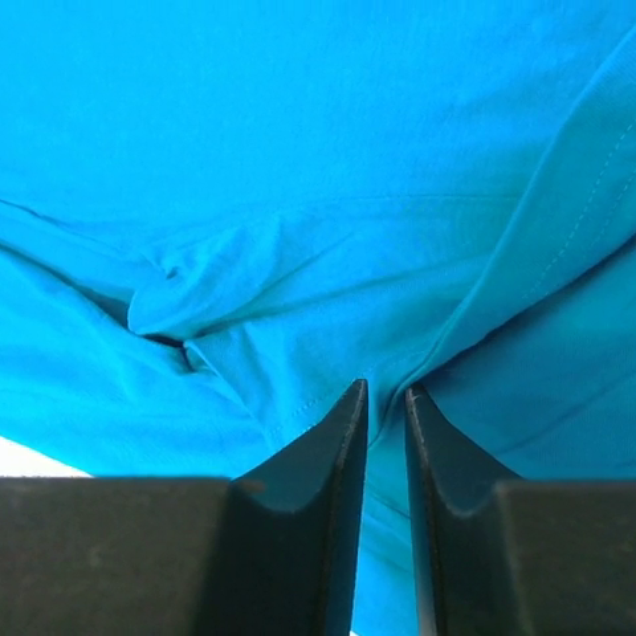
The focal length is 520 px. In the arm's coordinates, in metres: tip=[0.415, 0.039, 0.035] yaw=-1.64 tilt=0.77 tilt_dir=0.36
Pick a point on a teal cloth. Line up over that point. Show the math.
Teal cloth: at (535, 208)
Spot straight below the gripper: (396, 382)
Error right in the picture ≈ 0.039 m
Error up in the picture ≈ 0.051 m
Picture right, in the arm's axes = (cos(yaw), sin(yaw)) = (cos(-1.64), sin(-1.64)) = (-0.069, -0.998)
Picture up, in the arm's axes = (-sin(yaw), cos(yaw)) = (0.998, -0.069)
Move = error right × picture right + error up × picture up = 0.039 × (-0.069, -0.998) + 0.051 × (0.998, -0.069) = (0.048, -0.042) m
New position = tip + move = (0.415, 0.039) + (0.048, -0.042) = (0.463, -0.003) m
Distance to move = √(0.048² + (-0.042)²) = 0.064 m
Already lined up (within 0.02 m)? 0.064 ≥ 0.02, so no
